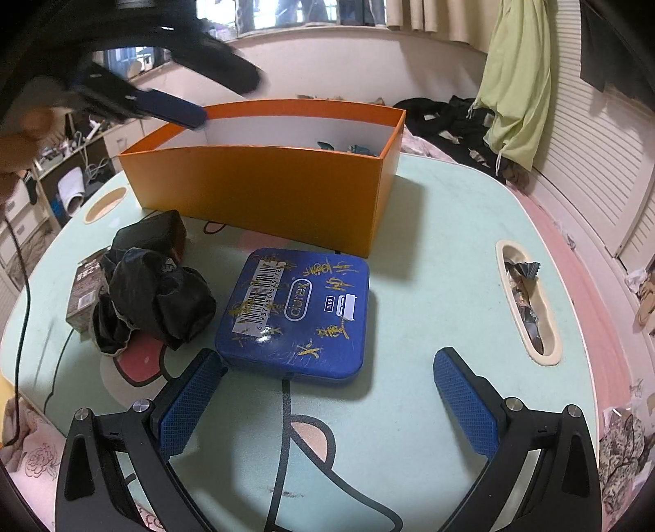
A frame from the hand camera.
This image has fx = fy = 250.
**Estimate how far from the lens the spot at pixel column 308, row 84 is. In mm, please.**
Around 1051 millimetres.

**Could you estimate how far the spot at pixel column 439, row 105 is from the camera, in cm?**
Approximately 100.7 centimetres.

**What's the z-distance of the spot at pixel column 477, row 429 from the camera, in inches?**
About 2.6 inches.

